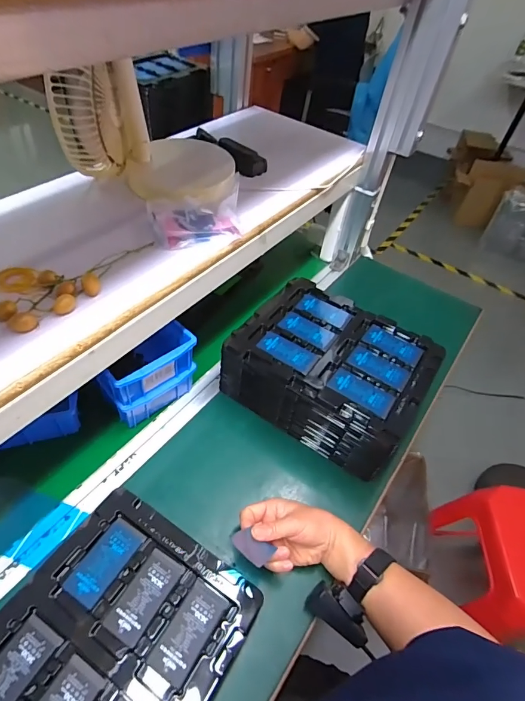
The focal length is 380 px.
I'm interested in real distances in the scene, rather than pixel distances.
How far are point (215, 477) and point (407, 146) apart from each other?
656 mm

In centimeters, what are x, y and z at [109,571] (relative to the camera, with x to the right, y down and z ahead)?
(-16.8, 24.3, 39.4)

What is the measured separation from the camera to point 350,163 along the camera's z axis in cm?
73.3

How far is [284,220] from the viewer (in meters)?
0.62

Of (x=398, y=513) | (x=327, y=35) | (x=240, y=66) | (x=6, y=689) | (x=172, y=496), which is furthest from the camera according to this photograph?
(x=327, y=35)

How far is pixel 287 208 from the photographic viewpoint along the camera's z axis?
0.62 meters

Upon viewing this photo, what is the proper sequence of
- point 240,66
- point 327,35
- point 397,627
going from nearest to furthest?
point 397,627 < point 240,66 < point 327,35

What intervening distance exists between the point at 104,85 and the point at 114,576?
0.60 meters

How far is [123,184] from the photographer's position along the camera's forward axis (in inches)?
23.67

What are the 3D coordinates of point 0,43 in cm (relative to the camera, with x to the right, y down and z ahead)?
(-14.8, -17.1, 22.1)

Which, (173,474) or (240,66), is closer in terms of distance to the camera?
(173,474)

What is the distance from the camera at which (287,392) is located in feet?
1.78

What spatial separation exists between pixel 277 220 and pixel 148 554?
491mm

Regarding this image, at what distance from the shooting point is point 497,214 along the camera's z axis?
7.860ft

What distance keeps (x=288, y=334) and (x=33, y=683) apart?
19.52 inches

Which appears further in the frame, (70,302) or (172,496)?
(172,496)

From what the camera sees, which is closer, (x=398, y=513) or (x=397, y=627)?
(x=397, y=627)

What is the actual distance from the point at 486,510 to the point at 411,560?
20.6 cm

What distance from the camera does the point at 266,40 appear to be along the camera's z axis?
7.704 feet

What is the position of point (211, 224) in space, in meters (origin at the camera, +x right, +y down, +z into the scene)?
(-0.068, -0.163, 0.515)

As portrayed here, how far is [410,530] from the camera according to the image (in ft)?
3.27

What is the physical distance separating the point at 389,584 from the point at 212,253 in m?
0.45

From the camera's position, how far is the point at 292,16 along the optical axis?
16.42 inches
